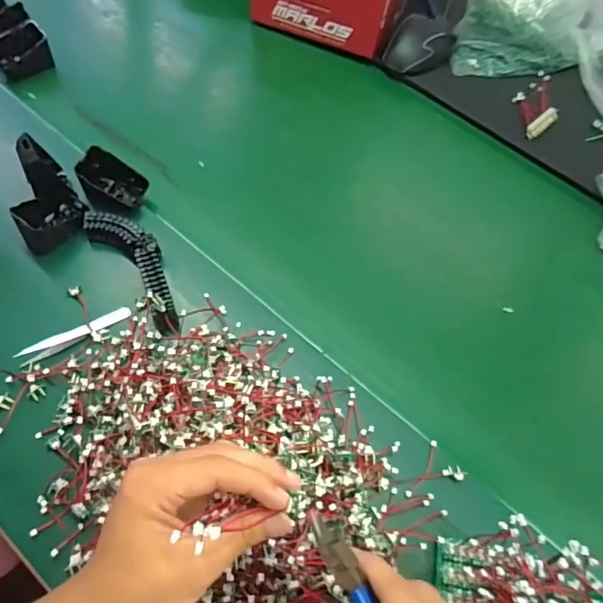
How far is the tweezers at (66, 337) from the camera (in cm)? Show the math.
Edge pixels: (16, 358), (131, 310)
Actual size across the view ≈ 11.6 cm
Size in pixels = sqrt((131 - 16)^2 + (358 - 310)^2) = 125 px
Focal length ≈ 500 px
Distance = focal length * actual size / size in pixels = 500 * 11.6 / 125 = 46.4 cm
